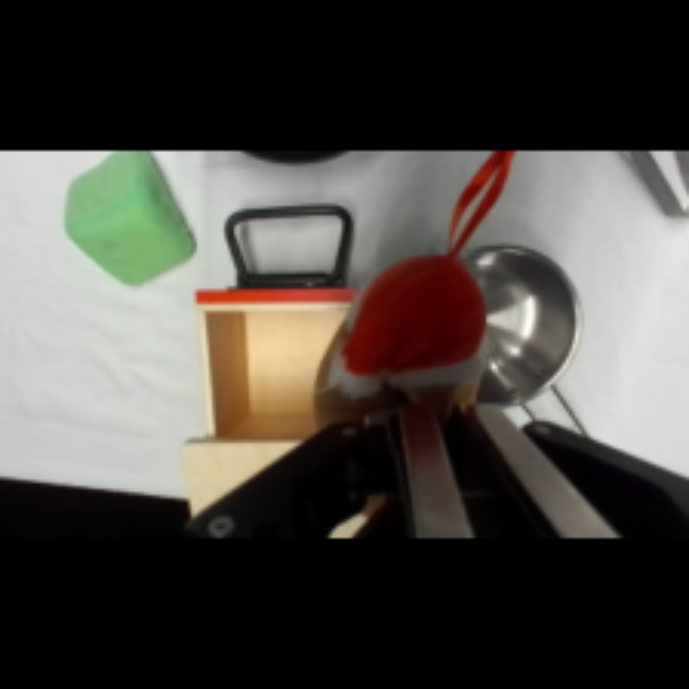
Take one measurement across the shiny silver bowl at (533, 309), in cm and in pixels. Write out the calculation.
Actual size ~ 12.1 cm
Edge pixels: (519, 247), (535, 393)
Size in pixels = sqrt((535 - 519)**2 + (393 - 247)**2) = 147 px
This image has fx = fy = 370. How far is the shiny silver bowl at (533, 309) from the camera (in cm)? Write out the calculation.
Distance from the camera = focal length * actual size / size in pixels = 370 * 12.1 / 147 = 30.5 cm
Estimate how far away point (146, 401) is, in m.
0.380
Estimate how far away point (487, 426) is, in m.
0.102
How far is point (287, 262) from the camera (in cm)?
33.6
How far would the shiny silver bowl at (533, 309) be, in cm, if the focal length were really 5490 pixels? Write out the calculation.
Distance from the camera = focal length * actual size / size in pixels = 5490 * 12.1 / 147 = 451.9 cm
